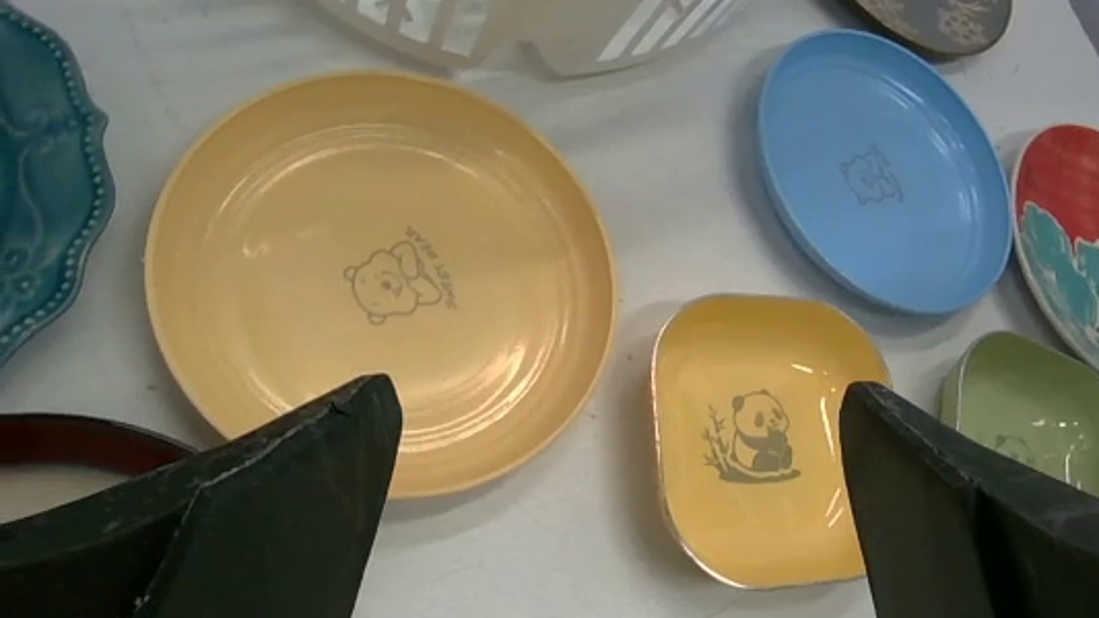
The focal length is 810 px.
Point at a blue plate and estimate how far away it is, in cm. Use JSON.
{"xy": [881, 169], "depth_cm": 53.5}
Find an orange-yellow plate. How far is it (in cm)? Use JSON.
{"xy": [363, 221], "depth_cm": 37.5}
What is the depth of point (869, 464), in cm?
13.0
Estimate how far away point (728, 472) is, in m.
0.414
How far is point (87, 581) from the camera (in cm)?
7.0
